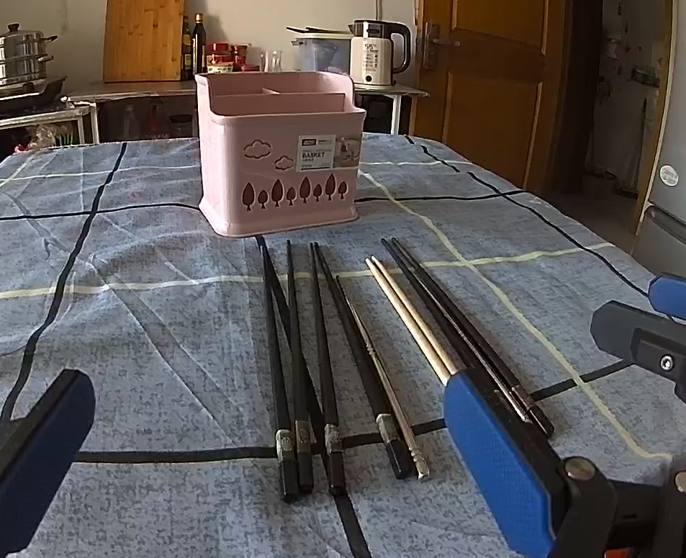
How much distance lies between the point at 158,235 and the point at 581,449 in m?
0.36

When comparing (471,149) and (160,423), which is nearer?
(160,423)

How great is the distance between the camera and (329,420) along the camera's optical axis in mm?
213

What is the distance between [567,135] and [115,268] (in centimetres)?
333.3

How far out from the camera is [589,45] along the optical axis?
104.56 inches

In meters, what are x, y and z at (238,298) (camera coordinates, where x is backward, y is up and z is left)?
(-0.299, -0.014, 0.071)

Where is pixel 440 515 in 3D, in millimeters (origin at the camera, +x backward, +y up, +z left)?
(-172, -103, -46)

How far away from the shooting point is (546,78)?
1.69 m

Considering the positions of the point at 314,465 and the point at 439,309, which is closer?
the point at 314,465

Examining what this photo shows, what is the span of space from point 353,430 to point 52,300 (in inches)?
8.76

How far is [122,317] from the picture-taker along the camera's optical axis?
0.858 ft

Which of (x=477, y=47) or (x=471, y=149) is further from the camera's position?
(x=471, y=149)

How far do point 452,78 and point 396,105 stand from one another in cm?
31.9

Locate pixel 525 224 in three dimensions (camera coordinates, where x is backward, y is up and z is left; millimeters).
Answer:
(-469, 57, -209)

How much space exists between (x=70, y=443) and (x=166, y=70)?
167.6 cm

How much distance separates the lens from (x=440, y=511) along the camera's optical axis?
6.85 inches

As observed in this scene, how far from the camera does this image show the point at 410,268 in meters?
0.36

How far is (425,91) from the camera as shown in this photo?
1541 mm

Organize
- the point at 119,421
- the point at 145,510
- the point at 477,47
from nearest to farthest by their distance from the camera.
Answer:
the point at 145,510, the point at 119,421, the point at 477,47

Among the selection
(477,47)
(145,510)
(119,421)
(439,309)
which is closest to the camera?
(145,510)

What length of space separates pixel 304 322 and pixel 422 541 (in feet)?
0.53

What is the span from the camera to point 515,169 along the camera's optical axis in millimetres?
1875

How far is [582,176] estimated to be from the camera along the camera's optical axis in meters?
3.14
